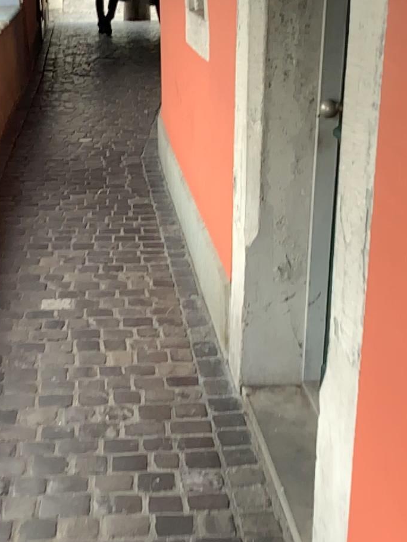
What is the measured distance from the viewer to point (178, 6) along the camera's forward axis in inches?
148

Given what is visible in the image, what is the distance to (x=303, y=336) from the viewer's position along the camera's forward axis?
8.85ft

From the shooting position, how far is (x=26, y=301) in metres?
3.46

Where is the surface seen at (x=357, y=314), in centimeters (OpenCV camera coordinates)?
(27, 8, 165)

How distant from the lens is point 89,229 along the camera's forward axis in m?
4.26

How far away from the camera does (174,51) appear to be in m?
3.90

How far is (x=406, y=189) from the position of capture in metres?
1.31

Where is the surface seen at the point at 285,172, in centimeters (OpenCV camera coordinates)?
(22, -27, 256)

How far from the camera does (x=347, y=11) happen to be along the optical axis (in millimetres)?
2277

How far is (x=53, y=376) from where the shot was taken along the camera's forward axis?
9.55 feet

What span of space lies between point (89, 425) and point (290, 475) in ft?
1.95

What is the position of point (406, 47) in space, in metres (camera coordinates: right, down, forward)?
(0.27, -0.30, 1.27)

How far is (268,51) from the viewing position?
2.46 meters
